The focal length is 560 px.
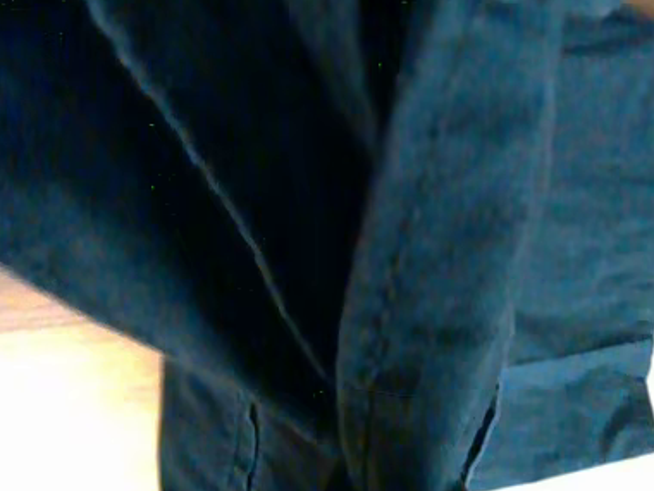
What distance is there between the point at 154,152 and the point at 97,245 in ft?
0.159

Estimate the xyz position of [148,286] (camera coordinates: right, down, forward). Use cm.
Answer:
(-8.0, 1.9, 26.7)

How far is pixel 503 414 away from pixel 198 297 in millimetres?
208

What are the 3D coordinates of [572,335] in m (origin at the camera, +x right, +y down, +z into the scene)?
(0.155, 0.057, 0.335)

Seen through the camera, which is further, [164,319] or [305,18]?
[164,319]

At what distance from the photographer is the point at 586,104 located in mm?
291

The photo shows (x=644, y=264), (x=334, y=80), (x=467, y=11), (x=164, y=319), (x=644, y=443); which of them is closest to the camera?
(x=467, y=11)

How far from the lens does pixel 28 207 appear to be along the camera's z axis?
0.264 m

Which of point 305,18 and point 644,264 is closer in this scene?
point 305,18

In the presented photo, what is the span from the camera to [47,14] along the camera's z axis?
25.9cm

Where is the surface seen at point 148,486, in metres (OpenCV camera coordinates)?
(-0.110, 0.151, 0.361)

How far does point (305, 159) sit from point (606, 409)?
261mm

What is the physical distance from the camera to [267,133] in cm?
25.9

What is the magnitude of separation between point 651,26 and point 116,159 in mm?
288

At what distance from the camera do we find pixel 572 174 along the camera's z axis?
30.2 cm

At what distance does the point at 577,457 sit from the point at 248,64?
1.046 ft

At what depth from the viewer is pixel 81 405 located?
1.131ft

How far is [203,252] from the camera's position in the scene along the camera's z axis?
10.61 inches

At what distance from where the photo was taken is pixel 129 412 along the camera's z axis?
348 mm

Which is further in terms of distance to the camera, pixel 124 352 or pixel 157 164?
pixel 124 352

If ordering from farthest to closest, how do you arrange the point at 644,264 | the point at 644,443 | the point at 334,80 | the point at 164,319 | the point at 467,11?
the point at 644,443, the point at 644,264, the point at 164,319, the point at 334,80, the point at 467,11

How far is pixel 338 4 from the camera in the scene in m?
0.242

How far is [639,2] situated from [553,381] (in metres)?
0.235
